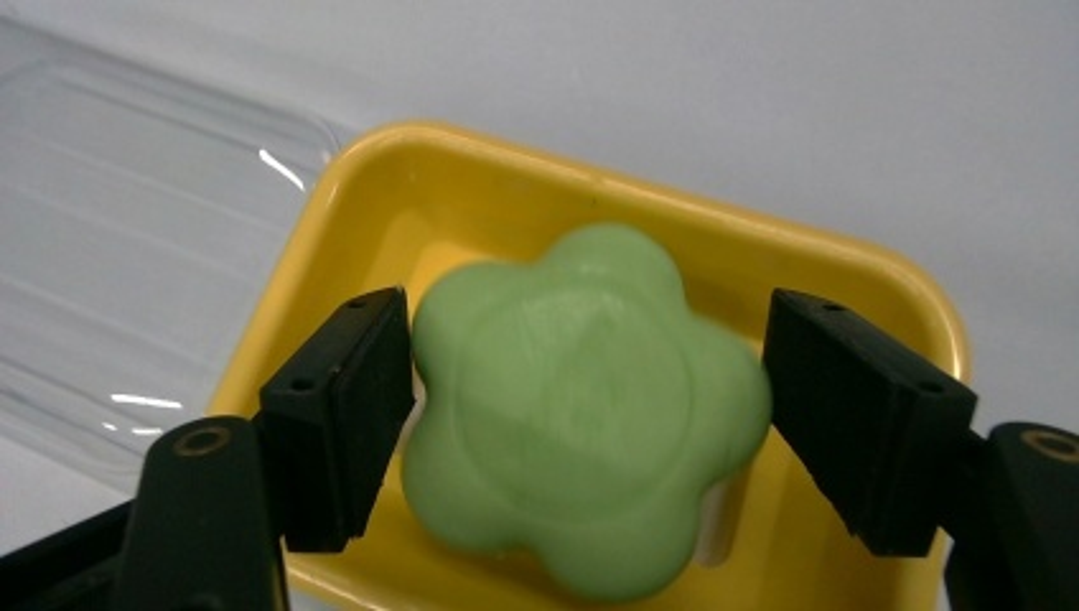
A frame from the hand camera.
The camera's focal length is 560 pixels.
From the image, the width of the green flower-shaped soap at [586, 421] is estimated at 6 centimetres.
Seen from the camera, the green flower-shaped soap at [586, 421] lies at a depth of 9 centimetres.
